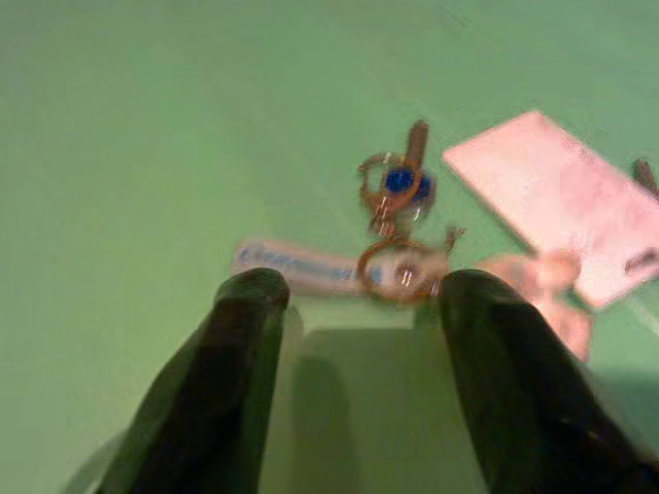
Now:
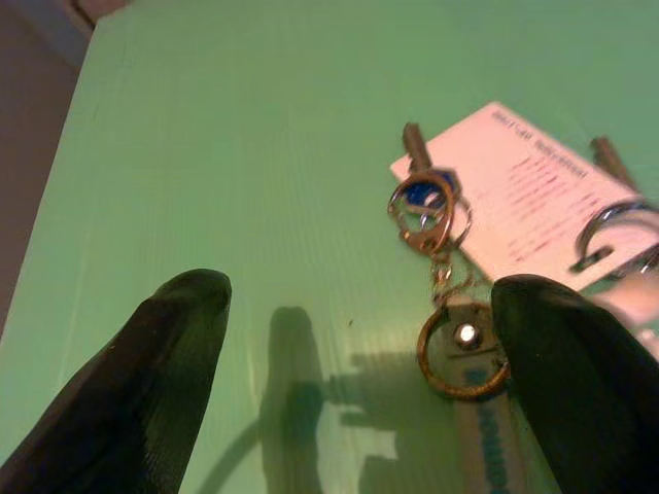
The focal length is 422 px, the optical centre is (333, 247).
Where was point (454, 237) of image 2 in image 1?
moved
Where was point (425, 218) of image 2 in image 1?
moved
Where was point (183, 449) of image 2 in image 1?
on the gripper
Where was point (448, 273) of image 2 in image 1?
moved
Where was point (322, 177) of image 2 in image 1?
[63, 202]
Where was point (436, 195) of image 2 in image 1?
moved
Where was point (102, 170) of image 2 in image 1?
out of view
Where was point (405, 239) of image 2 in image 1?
moved
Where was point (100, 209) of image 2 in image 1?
out of view
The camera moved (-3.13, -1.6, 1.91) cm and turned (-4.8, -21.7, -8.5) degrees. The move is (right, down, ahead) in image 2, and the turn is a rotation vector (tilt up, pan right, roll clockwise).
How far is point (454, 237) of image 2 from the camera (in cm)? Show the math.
In image 1: it moved, so can't triangulate
Depth ≈ 13.8 cm
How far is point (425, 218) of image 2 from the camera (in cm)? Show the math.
In image 1: it moved, so can't triangulate
Depth ≈ 14.5 cm
